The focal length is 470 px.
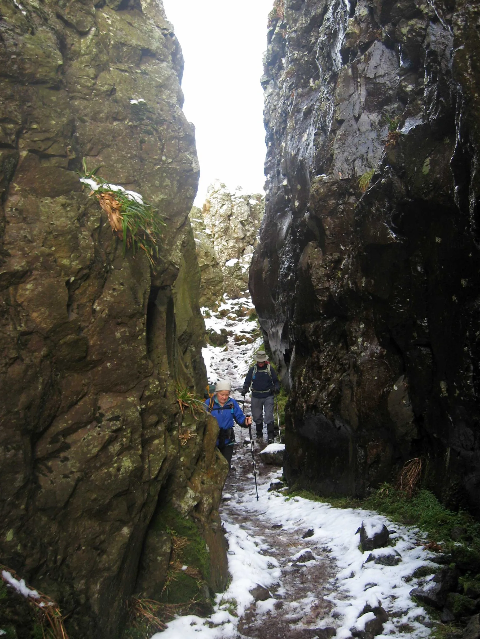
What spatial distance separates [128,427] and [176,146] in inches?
212

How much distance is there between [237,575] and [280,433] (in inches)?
325

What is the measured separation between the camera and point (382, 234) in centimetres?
921

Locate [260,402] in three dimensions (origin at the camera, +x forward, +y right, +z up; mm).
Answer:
(14395, 635, -2524)

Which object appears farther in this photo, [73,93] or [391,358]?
[391,358]

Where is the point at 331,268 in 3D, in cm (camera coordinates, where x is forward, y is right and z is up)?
(1118, 218, 121)

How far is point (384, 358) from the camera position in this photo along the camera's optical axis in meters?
9.68

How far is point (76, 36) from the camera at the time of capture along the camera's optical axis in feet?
24.7

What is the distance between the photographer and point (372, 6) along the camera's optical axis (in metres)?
11.8

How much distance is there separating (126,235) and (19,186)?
138cm

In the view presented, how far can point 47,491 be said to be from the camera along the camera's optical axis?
4.98 metres

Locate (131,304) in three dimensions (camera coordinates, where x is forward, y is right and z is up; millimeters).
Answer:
(6058, -1383, 194)

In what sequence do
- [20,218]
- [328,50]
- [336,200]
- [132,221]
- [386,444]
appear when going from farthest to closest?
[328,50] > [336,200] > [386,444] > [132,221] > [20,218]

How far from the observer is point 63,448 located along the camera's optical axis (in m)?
5.26

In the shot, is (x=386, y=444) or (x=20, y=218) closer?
(x=20, y=218)

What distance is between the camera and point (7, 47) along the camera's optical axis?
18.6 ft

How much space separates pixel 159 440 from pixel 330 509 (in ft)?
16.2

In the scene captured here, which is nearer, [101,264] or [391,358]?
[101,264]

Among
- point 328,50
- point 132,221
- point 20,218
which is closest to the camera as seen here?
point 20,218

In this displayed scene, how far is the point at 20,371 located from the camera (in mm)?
4947

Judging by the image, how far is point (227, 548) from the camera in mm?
7504

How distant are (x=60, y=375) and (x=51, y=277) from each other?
1121 millimetres

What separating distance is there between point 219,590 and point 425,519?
3508 mm
